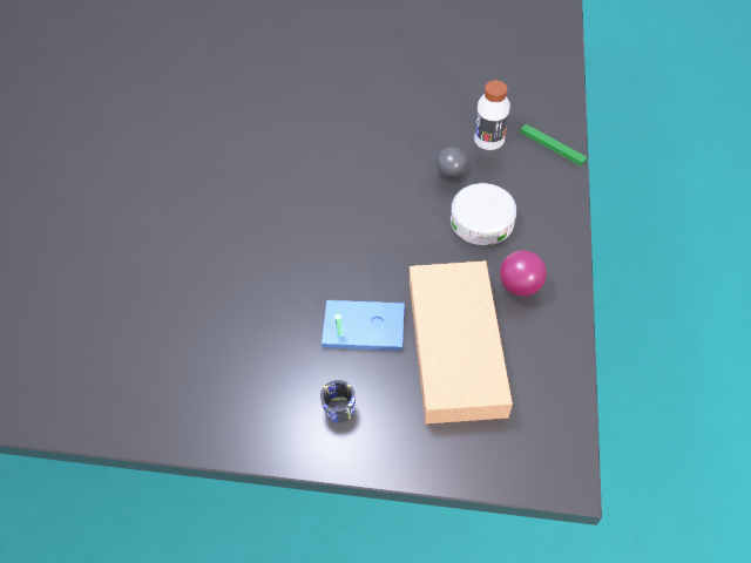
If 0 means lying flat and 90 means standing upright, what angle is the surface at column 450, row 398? approx. 0 deg
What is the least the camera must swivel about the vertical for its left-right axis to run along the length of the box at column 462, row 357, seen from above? approx. 86 deg
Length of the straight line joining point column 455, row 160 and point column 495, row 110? approx. 9 cm
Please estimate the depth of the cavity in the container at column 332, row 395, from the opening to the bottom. approx. 3 cm
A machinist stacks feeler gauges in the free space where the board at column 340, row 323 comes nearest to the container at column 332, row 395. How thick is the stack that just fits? approx. 6 cm
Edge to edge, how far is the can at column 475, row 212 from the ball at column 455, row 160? approx. 3 cm
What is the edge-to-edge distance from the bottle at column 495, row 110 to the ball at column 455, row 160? approx. 5 cm
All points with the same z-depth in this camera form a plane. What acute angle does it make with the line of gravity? approx. 56 deg
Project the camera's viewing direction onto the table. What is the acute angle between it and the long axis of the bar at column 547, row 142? approx. 47 deg
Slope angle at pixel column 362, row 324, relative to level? approx. 0 deg
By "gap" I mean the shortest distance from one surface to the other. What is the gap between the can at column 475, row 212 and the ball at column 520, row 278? approx. 4 cm
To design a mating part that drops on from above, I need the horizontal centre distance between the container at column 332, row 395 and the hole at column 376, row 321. approx. 12 cm
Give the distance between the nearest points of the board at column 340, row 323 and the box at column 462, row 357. approx. 1 cm
